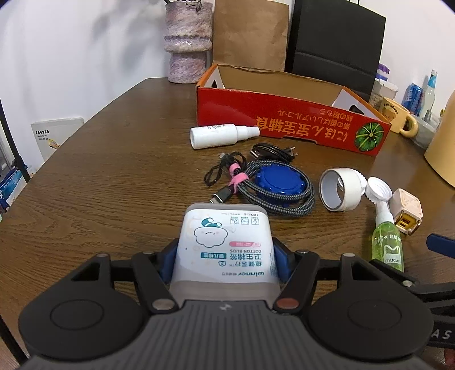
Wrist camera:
The span of the white plastic container at (204, 136) from edge to edge is 28 mm.
From the viewpoint of this photo, the green spray bottle is 152 mm away.
The straight-line distance between the cardboard box at (286, 104) and the white plastic container at (204, 136) is 126 mm.
In this photo, of the cardboard box at (286, 104) and the small cube charger, the one closer to the camera is the small cube charger.
